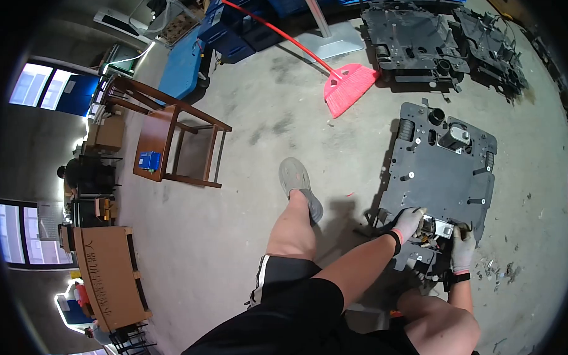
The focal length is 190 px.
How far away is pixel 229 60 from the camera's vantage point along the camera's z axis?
1088 millimetres

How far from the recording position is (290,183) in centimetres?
77.6

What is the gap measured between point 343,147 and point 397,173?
0.29 meters

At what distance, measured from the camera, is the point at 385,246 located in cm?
39.2

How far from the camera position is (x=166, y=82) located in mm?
1143

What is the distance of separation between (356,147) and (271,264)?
1.993ft

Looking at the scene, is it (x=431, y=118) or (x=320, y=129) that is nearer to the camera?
(x=431, y=118)

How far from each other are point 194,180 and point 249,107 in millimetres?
511

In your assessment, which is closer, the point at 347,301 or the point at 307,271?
the point at 347,301

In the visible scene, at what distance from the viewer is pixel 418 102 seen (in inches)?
24.91

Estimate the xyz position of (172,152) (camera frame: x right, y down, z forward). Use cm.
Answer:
(-87.0, -20.7, 132.1)

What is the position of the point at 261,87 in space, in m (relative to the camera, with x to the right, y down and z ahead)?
(-0.128, -0.515, 1.010)

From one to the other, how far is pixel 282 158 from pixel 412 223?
63.1 cm

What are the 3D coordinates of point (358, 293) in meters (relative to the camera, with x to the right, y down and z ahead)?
(0.143, 0.223, 0.304)

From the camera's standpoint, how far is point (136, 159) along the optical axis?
33.70 inches

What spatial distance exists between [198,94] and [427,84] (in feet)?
4.57

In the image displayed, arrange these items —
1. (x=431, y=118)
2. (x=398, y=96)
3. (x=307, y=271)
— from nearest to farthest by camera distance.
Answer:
(x=307, y=271)
(x=431, y=118)
(x=398, y=96)

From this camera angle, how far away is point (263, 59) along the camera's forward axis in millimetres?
1017

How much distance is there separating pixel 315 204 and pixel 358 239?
232 millimetres

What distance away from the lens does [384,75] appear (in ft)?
2.04

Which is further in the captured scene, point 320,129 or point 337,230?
point 320,129

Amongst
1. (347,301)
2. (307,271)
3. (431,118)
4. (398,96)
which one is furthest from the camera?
(398,96)

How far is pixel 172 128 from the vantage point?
0.72m
